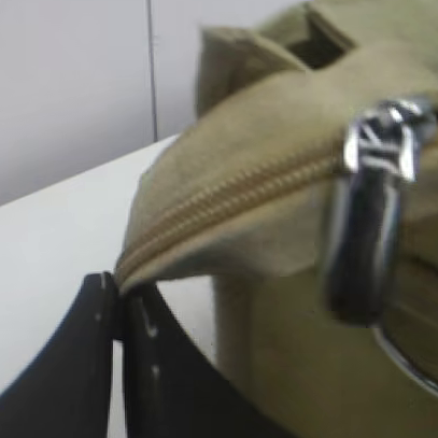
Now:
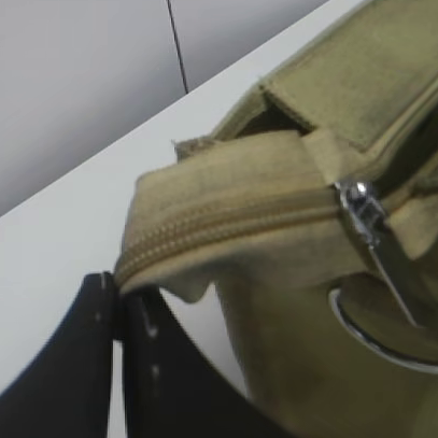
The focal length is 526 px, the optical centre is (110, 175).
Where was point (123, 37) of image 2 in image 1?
[101, 68]
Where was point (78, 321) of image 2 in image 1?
on the gripper
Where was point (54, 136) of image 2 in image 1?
[12, 155]
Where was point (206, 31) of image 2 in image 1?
[183, 84]
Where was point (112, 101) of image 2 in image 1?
[79, 133]
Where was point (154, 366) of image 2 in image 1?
on the gripper
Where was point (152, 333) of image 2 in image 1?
on the gripper
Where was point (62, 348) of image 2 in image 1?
on the gripper
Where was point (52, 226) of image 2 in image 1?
out of view
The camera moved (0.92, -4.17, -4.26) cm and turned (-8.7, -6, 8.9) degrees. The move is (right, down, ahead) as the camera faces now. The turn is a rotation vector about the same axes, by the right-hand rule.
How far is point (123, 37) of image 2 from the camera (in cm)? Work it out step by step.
Same point in image 1: (101, 68)
Lens distortion: small
With the camera's turn undone = (101, 68) rotated by (8.7, 6, -8.9) degrees = (133, -20)
Disparity in y = -20 − 37 = -57 px
Pixels from centre = -20 − 175 = -195 px
Depth = (focal length × move down − pixels from centre × move ahead) / disparity = (526 × (-4.17) − (-195) × (-4.26)) / (-57) = (-2193.42 − 830.7) / (-57) = -3024.12 / (-57) = 53.1 cm
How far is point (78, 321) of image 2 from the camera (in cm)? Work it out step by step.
Same point in image 1: it moves with the camera, so can't triangulate
Estimated depth ≈ 9.5 cm
